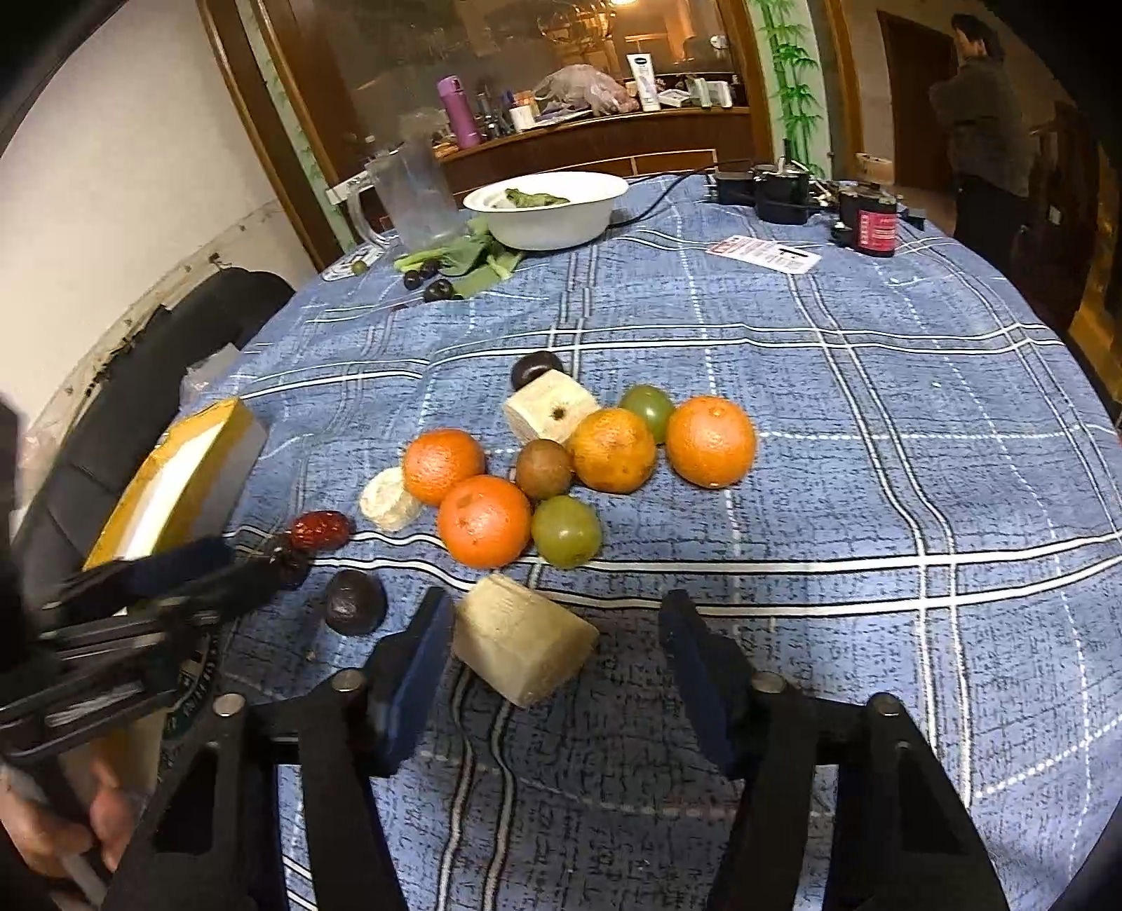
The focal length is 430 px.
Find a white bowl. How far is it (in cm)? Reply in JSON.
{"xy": [548, 207], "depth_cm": 28.8}
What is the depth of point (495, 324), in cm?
27.7
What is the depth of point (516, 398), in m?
0.170
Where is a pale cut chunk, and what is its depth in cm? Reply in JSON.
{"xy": [523, 642], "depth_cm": 11.3}
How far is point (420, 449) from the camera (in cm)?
17.2
